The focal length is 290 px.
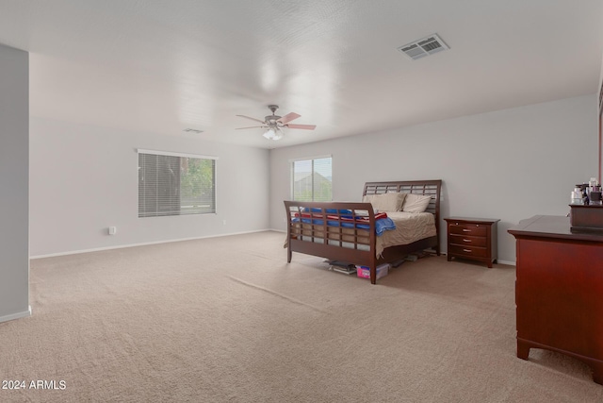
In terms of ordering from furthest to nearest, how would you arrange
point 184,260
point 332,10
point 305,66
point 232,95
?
point 184,260, point 232,95, point 305,66, point 332,10

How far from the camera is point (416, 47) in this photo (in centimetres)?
264

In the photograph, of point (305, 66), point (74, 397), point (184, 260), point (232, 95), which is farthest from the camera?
point (184, 260)

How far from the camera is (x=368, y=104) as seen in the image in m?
4.34

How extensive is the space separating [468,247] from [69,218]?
712cm

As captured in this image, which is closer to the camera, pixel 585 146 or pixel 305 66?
pixel 305 66

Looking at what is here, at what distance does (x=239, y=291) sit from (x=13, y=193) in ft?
7.74

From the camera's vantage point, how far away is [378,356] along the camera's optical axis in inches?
80.3

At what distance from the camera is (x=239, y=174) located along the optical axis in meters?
8.12

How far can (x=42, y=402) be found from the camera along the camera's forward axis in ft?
5.23

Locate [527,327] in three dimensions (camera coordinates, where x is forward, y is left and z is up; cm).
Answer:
(198, -156, -86)

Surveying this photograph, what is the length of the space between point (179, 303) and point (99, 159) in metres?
4.34

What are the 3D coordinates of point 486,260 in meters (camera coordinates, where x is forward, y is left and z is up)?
(4.43, -2.86, -0.92)

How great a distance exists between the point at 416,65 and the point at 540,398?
291 centimetres

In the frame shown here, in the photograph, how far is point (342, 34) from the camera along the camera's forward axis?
240cm

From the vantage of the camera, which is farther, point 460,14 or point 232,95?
point 232,95

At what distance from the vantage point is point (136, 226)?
20.5ft

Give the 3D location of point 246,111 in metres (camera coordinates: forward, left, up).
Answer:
(4.71, 0.91, 1.47)

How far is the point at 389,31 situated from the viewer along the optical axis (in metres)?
2.38

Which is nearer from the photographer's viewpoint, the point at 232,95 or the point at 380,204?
the point at 232,95

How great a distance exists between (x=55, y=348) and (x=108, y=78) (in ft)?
9.37

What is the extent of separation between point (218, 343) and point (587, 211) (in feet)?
9.05

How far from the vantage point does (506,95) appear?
4.01 m
